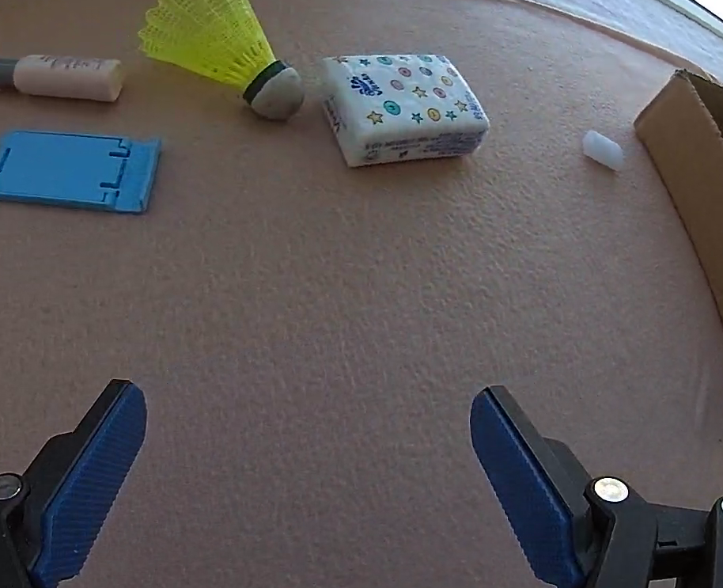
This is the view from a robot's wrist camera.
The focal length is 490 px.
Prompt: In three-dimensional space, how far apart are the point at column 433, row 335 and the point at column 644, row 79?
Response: approx. 37.4cm

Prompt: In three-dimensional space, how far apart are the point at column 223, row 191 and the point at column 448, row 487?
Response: approx. 15.0cm

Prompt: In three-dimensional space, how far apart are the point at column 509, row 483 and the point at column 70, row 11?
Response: approx. 30.9cm

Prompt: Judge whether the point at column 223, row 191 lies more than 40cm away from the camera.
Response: nope

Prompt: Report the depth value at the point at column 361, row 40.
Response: approx. 26.5cm

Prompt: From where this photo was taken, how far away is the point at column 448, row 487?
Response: approx. 17.5cm

